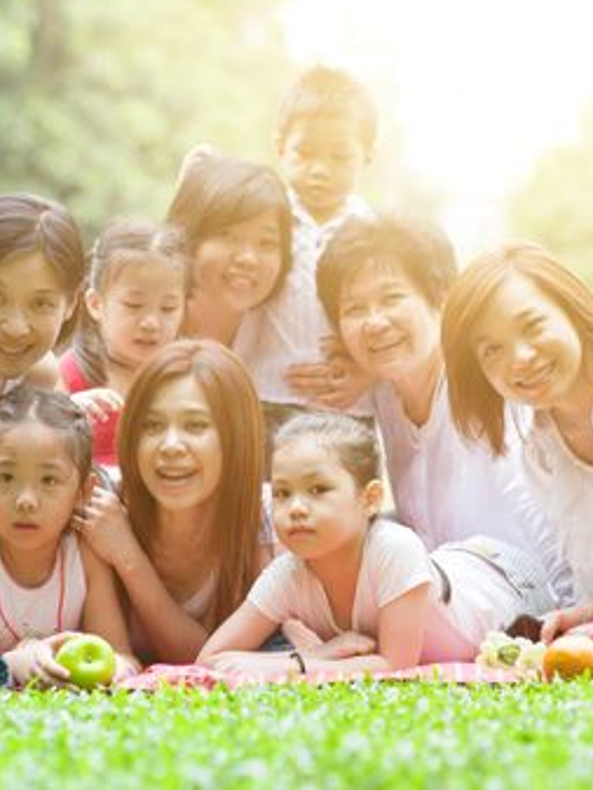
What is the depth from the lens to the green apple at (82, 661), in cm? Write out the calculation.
Edges: (55, 660), (116, 660)
Actual size parallel to the image plane ≈ 18.8 cm
Size in the image = 116 − 55 = 61 px
Focal length ≈ 1550 px
Distance = focal length × actual size ÷ size in the image = 1550 × 18.8 ÷ 61 = 477.7 cm
